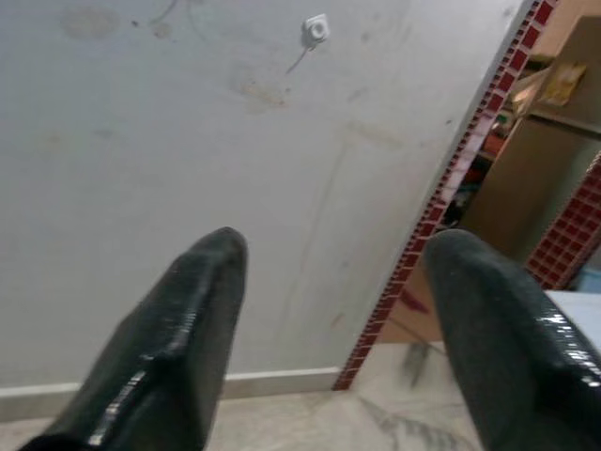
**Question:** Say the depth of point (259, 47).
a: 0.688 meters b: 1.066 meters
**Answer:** a

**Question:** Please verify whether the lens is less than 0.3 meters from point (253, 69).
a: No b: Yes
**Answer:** a

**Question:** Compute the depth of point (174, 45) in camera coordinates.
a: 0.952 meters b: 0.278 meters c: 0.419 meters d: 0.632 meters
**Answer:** d

